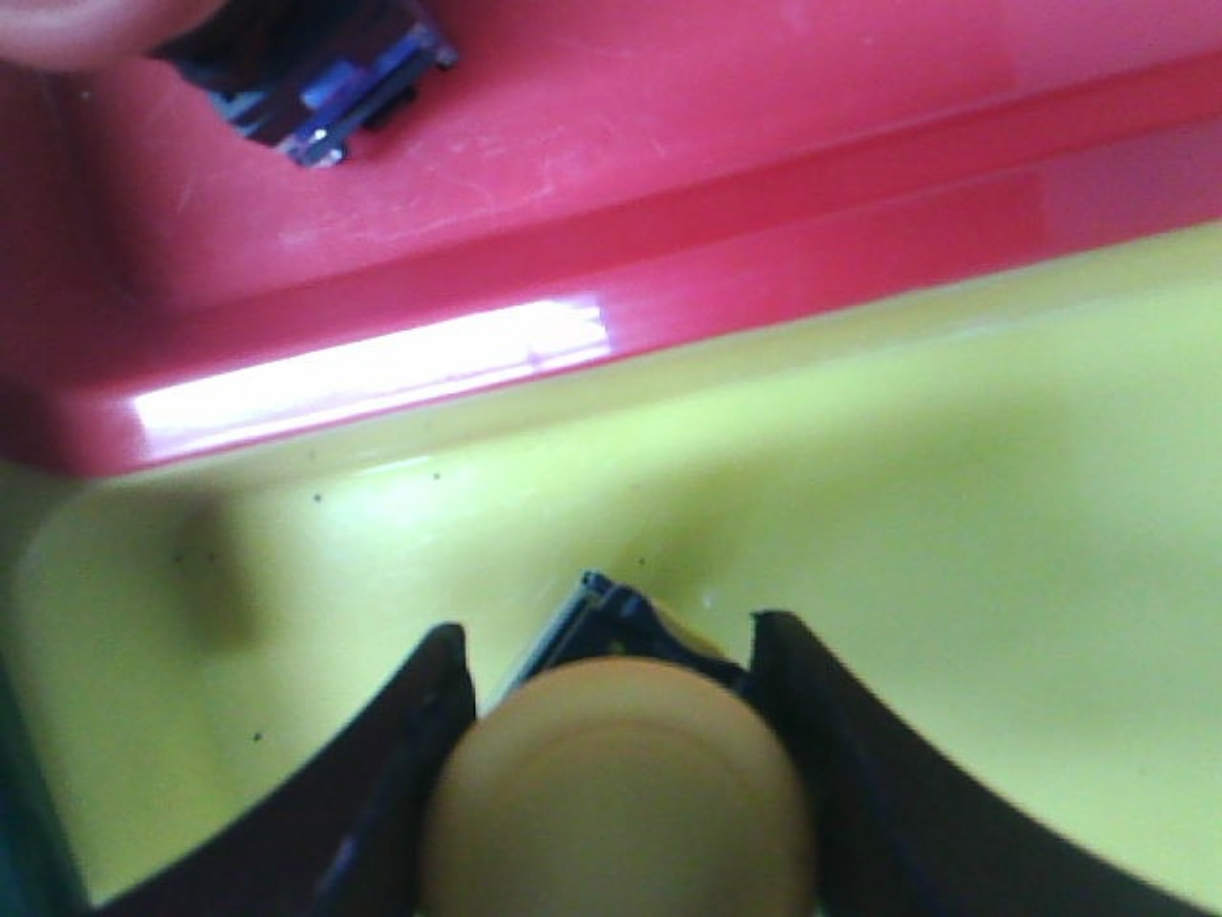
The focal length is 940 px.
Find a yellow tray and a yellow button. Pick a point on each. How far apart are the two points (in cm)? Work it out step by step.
Yellow tray: at (993, 497), depth ≈ 17.0 cm
Yellow button: at (621, 791), depth ≈ 8.6 cm
Difference across the image ≈ 7.2 cm
Depth difference = 17.0 − 8.6 = 8.4 cm
Straight-line distance = √(difference across the image² + depth difference²) = √(7.2² + 8.4²) = 11.1 cm
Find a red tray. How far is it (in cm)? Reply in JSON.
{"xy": [764, 191], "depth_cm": 14.9}
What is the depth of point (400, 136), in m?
0.167
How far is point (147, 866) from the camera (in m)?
0.155
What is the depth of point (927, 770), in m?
0.079
